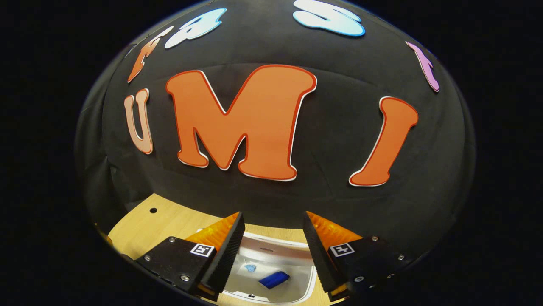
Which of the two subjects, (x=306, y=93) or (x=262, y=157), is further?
(x=262, y=157)

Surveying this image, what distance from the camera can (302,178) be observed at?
32.7cm

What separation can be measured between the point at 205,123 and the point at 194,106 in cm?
5.2

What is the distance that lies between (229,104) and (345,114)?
23.0 cm

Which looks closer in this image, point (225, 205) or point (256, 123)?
point (256, 123)

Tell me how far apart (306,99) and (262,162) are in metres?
0.180

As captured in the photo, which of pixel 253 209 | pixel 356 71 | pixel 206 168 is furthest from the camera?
pixel 253 209

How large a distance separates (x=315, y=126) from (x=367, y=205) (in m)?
0.387

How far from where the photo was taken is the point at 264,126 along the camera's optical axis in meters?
0.258

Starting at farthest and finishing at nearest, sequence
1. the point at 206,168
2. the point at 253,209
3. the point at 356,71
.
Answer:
the point at 253,209
the point at 206,168
the point at 356,71

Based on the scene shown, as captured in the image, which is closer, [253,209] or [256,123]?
[256,123]

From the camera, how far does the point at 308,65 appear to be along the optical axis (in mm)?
189

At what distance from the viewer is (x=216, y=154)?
1.018 feet

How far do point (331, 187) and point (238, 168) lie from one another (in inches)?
9.95

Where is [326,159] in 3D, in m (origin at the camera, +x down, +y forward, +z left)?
(0.006, 0.290, -0.122)

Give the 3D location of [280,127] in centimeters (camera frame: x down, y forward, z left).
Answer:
(-6.4, 25.7, -1.5)

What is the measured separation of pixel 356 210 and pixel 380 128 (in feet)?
1.116

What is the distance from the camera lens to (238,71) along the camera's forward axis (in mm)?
204

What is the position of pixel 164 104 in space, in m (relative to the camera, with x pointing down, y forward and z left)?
(-0.156, 0.248, 0.287)

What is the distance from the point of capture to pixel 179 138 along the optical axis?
0.985ft

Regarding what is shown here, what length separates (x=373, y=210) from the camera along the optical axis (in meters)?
0.384

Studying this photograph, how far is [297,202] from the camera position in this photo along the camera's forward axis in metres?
0.382

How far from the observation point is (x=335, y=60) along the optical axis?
175 millimetres
